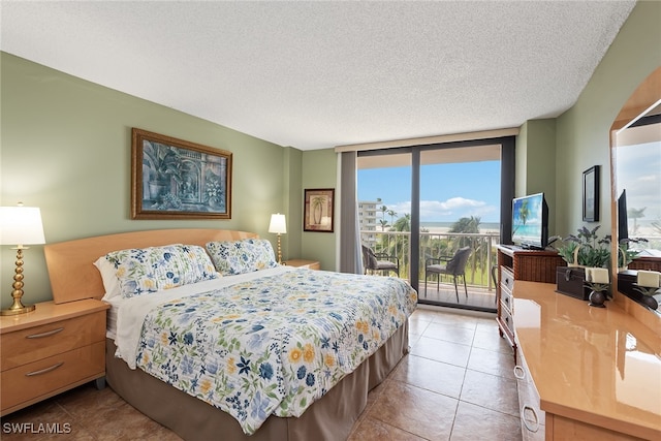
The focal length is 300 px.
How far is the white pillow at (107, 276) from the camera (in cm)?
240.0
